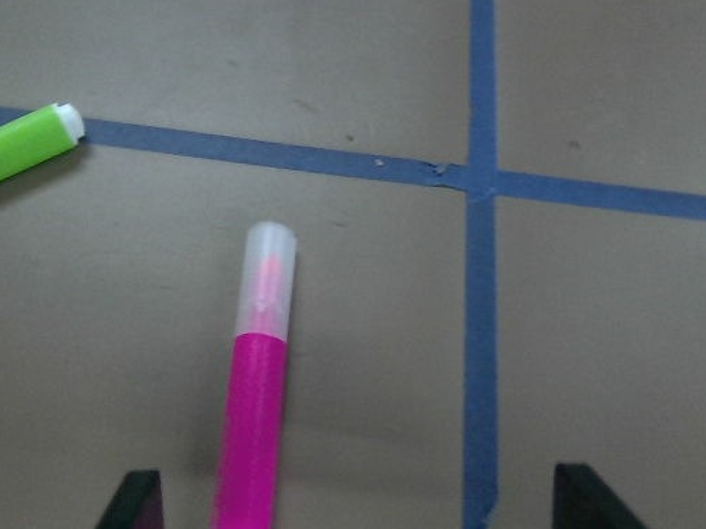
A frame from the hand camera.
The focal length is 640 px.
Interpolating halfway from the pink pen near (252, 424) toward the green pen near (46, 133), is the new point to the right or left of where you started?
left
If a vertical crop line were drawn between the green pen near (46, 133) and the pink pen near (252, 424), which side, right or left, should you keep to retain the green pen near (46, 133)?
left
